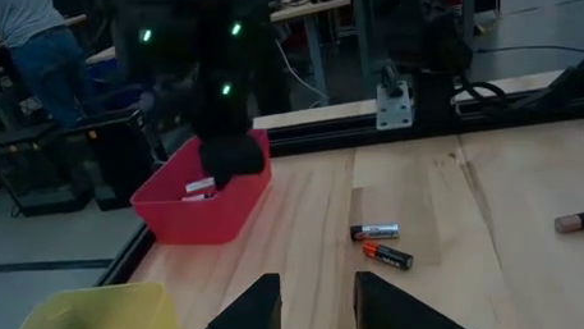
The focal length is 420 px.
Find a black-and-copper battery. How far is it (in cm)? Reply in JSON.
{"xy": [382, 254], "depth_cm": 39.4}
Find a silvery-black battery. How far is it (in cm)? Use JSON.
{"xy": [368, 231], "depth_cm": 42.7}
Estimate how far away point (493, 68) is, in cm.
288.6
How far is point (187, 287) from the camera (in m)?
0.439
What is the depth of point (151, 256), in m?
0.505
